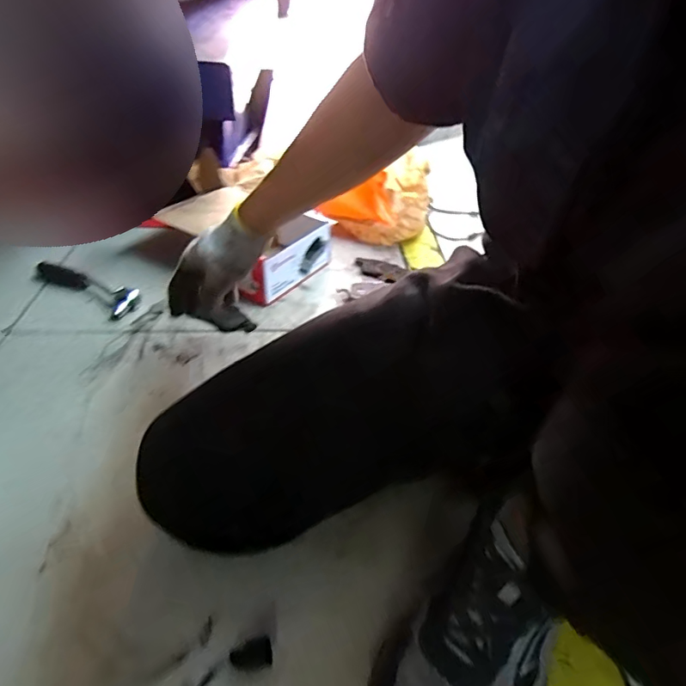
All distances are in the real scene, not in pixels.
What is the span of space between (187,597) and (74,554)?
113 mm

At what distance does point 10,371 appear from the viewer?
0.60m

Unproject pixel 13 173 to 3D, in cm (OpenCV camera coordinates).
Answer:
(-53.0, -27.3, 77.0)

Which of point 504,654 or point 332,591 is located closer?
point 504,654

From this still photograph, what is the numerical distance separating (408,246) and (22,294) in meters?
0.66

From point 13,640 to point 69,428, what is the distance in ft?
0.73

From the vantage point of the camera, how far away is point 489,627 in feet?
1.12

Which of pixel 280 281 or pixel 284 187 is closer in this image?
pixel 284 187

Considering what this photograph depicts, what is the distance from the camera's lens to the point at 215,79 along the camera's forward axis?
851 millimetres

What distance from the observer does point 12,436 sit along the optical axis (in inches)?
21.05

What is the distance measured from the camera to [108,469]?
1.639 ft

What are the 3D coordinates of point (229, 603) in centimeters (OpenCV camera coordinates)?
(-9.8, 22.4, 41.2)

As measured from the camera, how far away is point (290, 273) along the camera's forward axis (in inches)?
30.28

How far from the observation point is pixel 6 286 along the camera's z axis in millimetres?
753

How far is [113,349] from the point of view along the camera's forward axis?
656 millimetres

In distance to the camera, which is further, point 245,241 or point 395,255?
point 395,255

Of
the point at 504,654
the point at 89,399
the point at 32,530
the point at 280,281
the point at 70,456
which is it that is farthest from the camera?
the point at 280,281

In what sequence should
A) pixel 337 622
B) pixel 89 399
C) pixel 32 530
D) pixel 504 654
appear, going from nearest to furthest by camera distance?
pixel 504 654, pixel 337 622, pixel 32 530, pixel 89 399

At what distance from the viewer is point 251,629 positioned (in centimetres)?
39.9

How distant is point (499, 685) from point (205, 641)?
8.93 inches

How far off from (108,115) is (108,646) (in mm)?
793

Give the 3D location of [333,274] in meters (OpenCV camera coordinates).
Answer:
(-0.015, -0.117, 0.820)

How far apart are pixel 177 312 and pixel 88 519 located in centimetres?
25.6
